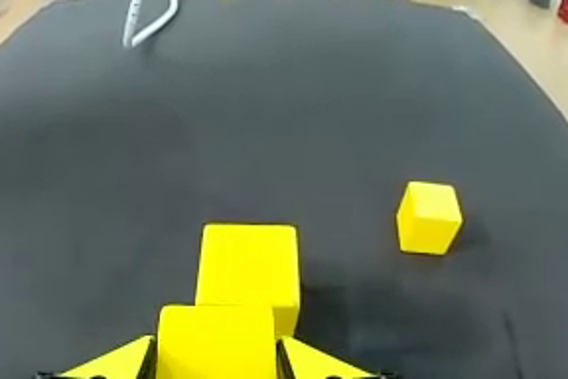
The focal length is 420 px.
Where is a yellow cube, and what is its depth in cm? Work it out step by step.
Pixel: (247, 269)
Edges: (198, 277), (299, 280)
Size in the image = √((299 - 198)² + (280 - 277)²) = 101 px
Real size ≈ 3.0 cm
Depth = focal length · real size / size in the image = 420 · 3.0 / 101 = 12.5 cm
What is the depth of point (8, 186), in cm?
27.8
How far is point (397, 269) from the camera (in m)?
0.223
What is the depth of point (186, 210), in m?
0.259
